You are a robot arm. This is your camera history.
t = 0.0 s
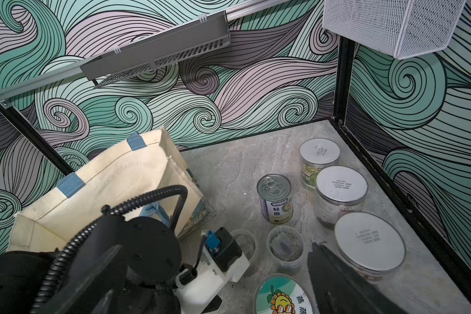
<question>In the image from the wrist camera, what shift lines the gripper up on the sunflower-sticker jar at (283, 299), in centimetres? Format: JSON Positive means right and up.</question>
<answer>{"right_cm": 10.2, "up_cm": -22.5}</answer>
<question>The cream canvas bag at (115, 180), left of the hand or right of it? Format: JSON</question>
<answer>{"result": "left"}</answer>
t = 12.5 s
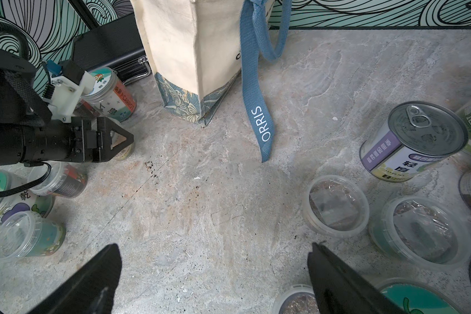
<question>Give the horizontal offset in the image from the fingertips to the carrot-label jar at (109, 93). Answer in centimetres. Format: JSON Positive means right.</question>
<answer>{"right_cm": -23.0}</answer>
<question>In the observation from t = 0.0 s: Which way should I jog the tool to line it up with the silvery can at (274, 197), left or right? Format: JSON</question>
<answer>{"result": "right"}</answer>
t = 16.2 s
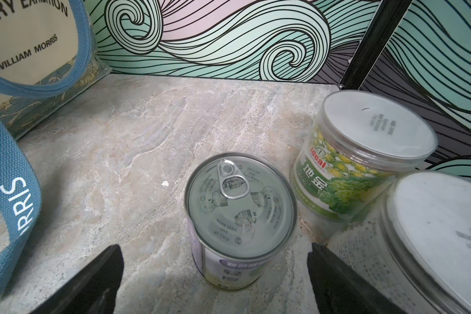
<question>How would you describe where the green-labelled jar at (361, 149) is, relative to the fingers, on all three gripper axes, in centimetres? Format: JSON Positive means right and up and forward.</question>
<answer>{"right_cm": 11.3, "up_cm": 2.3, "forward_cm": 6.9}</answer>
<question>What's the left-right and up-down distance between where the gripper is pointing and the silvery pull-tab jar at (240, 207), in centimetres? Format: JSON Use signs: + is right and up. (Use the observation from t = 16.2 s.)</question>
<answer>{"right_cm": 1.6, "up_cm": 0.1}</answer>
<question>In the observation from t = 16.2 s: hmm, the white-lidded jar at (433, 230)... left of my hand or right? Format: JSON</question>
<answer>{"result": "right"}</answer>
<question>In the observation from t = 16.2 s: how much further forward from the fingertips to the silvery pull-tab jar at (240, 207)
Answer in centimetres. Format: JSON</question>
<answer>{"result_cm": 3.3}</answer>
